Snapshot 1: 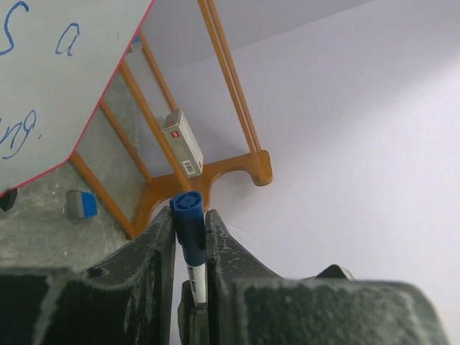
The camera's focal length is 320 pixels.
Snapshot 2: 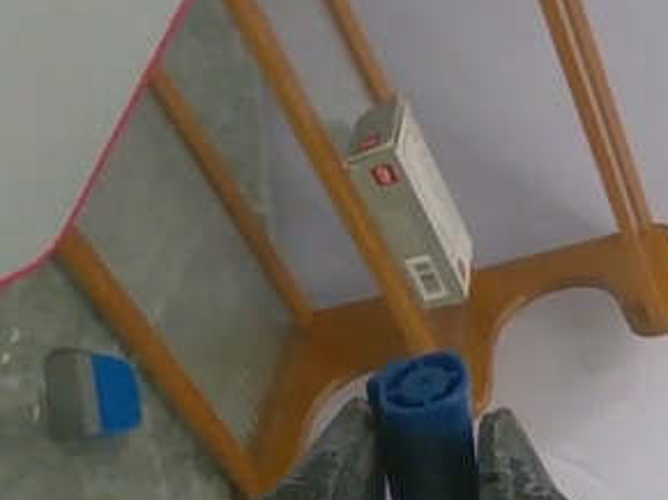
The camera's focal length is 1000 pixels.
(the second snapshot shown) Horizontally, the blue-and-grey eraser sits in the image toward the left.
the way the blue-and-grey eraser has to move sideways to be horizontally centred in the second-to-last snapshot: right.
